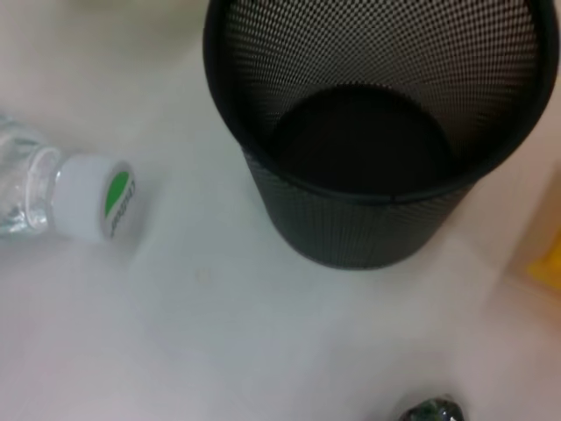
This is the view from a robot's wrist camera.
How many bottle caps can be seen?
There is one bottle cap in view.

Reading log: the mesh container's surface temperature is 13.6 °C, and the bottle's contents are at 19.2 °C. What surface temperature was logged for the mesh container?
The mesh container's surface temperature was logged as 13.6 °C.

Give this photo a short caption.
Black mesh holder on a white surface

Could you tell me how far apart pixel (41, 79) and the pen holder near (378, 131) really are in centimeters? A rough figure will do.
16

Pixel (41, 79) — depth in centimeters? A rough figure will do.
25

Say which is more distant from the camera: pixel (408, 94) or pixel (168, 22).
pixel (168, 22)

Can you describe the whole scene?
An empty black mesh holder stands on a white surface, seen from above. A clear bottle with a white cap lies on its side at the left edge. Part of something yellow shows at the right edge, and a small dark, shiny object is cut off at the bottom.

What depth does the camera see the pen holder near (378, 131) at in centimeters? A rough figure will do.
22

